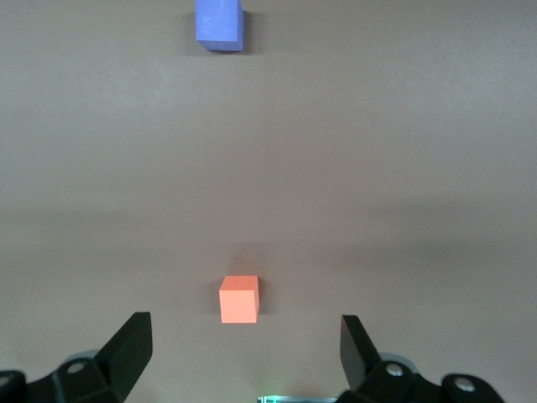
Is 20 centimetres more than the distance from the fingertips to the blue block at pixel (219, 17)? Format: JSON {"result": false}
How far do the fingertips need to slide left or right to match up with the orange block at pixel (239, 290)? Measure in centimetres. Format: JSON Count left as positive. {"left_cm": 3.8}
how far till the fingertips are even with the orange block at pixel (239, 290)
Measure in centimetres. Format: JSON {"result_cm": 37.4}
